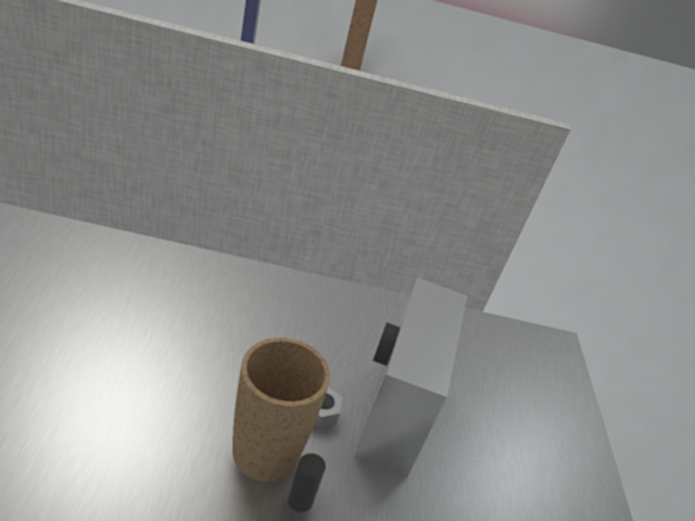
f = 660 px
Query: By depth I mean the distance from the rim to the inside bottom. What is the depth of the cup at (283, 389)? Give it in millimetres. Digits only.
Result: 102
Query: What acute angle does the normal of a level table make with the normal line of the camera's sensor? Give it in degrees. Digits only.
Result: 53
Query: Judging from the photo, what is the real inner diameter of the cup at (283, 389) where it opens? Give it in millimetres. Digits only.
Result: 60
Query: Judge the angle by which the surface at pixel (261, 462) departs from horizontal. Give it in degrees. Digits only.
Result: 85
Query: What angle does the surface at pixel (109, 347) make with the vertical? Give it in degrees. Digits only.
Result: 90
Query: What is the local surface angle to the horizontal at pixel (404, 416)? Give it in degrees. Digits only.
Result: 90
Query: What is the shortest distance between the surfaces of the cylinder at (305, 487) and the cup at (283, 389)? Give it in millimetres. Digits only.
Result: 9
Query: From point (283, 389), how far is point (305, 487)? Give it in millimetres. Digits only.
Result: 85
